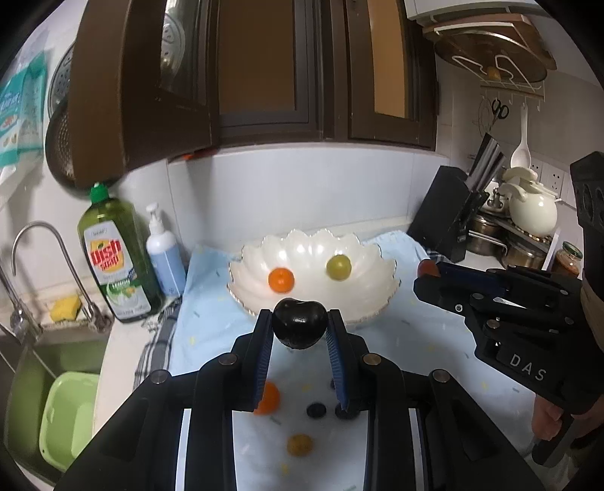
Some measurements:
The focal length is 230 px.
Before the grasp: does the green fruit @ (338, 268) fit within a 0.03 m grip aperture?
no

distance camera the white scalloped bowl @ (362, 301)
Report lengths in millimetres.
381 mm

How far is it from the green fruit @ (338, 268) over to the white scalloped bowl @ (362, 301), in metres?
0.080 m

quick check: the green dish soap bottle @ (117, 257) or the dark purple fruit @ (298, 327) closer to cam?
the dark purple fruit

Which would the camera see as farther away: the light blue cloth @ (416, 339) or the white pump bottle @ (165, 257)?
the white pump bottle

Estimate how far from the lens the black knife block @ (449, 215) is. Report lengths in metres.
0.457 m

